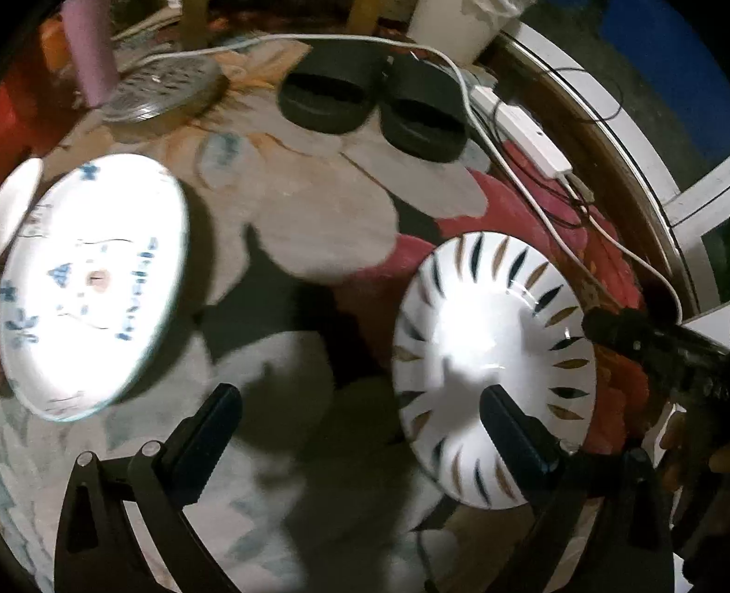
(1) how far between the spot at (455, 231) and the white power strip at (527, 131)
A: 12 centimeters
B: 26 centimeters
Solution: B: 26 centimeters
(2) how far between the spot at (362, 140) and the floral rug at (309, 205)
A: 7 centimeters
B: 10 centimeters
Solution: B: 10 centimeters
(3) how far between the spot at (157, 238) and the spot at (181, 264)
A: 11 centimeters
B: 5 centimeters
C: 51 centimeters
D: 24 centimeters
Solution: B: 5 centimeters
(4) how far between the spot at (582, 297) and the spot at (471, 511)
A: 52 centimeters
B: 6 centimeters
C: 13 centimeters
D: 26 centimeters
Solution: D: 26 centimeters
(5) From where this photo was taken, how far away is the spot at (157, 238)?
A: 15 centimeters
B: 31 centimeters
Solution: A: 15 centimeters
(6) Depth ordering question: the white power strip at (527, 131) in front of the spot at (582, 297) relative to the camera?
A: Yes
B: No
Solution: B: No
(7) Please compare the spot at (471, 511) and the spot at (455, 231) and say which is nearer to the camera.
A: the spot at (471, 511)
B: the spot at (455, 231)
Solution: A: the spot at (471, 511)
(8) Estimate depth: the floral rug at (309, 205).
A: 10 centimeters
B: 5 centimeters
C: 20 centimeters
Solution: C: 20 centimeters
